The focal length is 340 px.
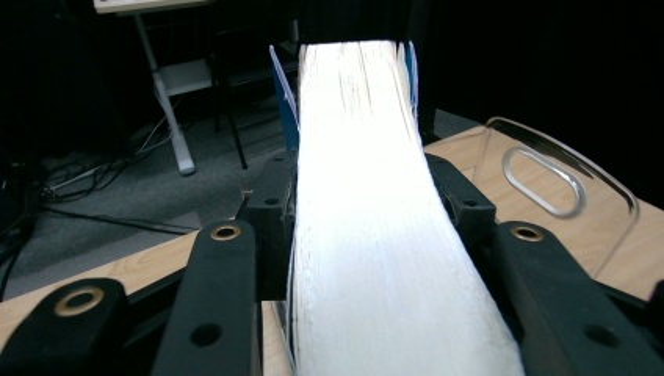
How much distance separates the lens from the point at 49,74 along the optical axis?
1308 mm

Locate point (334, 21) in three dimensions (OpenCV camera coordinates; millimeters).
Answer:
(17, -1091, 2210)

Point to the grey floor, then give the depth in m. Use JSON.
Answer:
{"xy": [143, 195], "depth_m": 1.489}

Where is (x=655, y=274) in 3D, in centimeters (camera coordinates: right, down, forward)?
(33.0, 8.8, 34.5)

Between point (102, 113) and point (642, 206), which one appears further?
point (102, 113)

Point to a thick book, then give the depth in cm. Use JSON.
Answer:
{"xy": [376, 235], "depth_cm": 7.7}

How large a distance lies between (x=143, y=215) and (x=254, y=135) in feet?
2.345

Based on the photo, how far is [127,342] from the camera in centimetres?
5.8

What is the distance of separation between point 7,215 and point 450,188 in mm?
1665

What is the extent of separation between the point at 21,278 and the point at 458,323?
1.572m

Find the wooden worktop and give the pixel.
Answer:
(472, 152)

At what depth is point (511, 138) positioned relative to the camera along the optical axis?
282 mm

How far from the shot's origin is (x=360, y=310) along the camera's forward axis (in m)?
0.065

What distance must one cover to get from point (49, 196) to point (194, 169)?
1.990ft

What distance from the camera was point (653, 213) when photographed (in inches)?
16.13

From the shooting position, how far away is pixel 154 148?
69.82 inches

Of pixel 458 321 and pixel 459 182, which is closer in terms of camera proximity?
pixel 458 321

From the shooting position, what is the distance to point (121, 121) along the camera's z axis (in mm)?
1421

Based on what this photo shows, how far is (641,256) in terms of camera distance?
1.192 feet

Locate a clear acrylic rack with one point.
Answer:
(581,188)

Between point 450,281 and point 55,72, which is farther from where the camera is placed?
point 55,72
